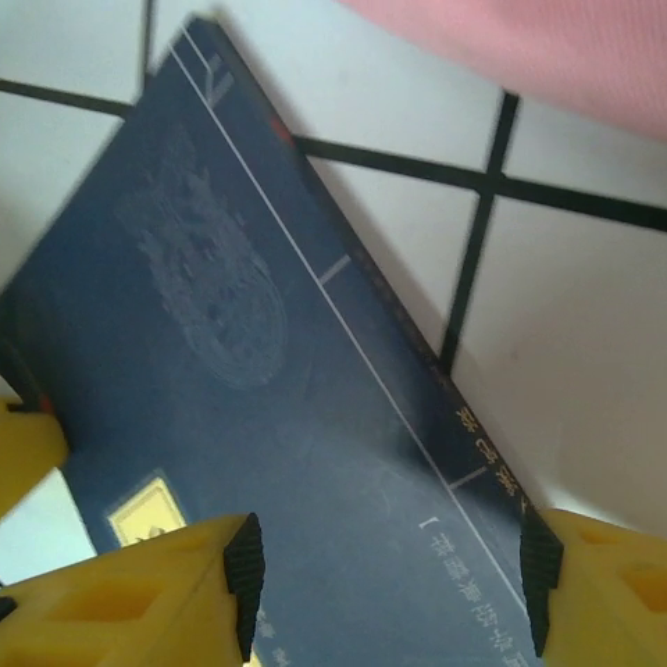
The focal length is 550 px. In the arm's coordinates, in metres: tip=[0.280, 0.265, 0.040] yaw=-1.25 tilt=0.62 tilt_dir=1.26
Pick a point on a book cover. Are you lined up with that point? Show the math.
Book cover: at (256, 391)
Going straight down, the gripper lands at: (444, 496)
Gap right in the image ≈ -0.048 m
Gap up in the image ≈ 0.018 m
Image right, in the arm's axes = (cos(yaw), sin(yaw)) = (cos(-1.25), sin(-1.25)) = (0.315, -0.949)
Image up, in the arm's axes = (-sin(yaw), cos(yaw)) = (0.949, 0.315)
Move = gap right * image right + gap up * image up = -0.048 * (0.315, -0.949) + 0.018 * (0.949, 0.315) = (0.002, 0.051) m
Goal = tip + move = (0.280, 0.265) + (0.002, 0.051) = (0.282, 0.316) m
Length of the move = sqrt(0.002^2 + 0.051^2) = 0.051 m
Lined up (within 0.02 m)? 0.051 >= 0.02, so no
